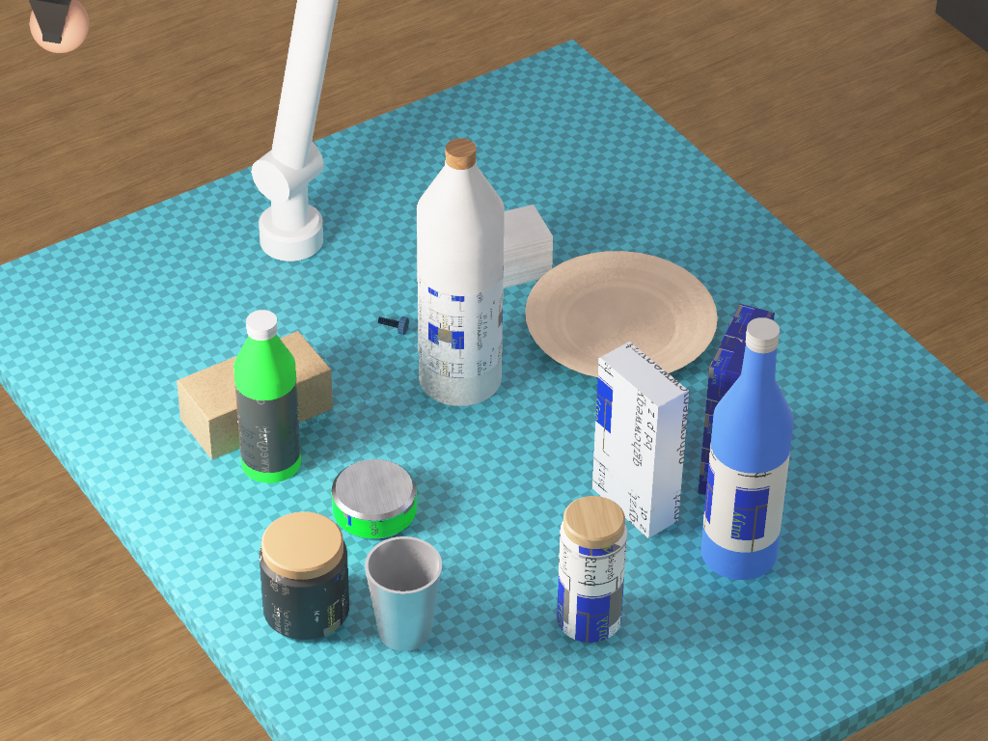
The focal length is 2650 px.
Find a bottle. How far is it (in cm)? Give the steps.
Position in the image: (748, 464)
Endpoints: (711, 444), (789, 453)
Apparent size = √((789 - 711)² + (453 - 444)²) = 79 px
Actual size ≈ 7.5 cm
Depth = focal length × actual size / apparent size = 2650 × 7.5 / 79 = 251.6 cm
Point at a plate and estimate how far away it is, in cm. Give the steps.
Position in the image: (620, 311)
Endpoints: (526, 318), (715, 307)
Apparent size = √((715 - 526)² + (318 - 307)²) = 189 px
Actual size ≈ 20.6 cm
Depth = focal length × actual size / apparent size = 2650 × 20.6 / 189 = 288.8 cm
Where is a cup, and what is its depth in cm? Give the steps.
Position in the image: (403, 590)
Endpoints: (403, 536), (403, 650)
Apparent size = 650 - 536 = 114 px
Actual size ≈ 11.0 cm
Depth = focal length × actual size / apparent size = 2650 × 11.0 / 114 = 255.7 cm
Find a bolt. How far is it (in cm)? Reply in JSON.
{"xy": [395, 323], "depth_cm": 286.2}
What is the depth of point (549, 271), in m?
2.918
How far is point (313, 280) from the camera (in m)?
2.930
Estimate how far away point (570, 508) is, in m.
2.478
